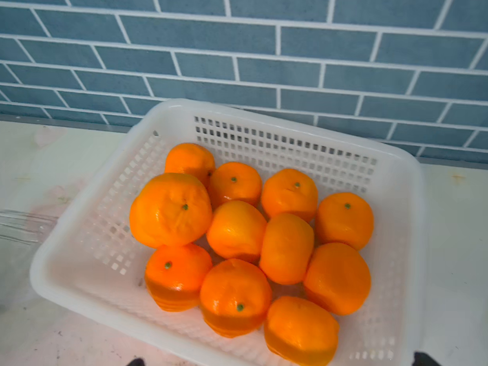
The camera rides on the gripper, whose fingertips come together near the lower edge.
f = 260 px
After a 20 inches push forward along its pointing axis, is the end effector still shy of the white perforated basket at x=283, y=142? no
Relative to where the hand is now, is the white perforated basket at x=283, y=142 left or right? right
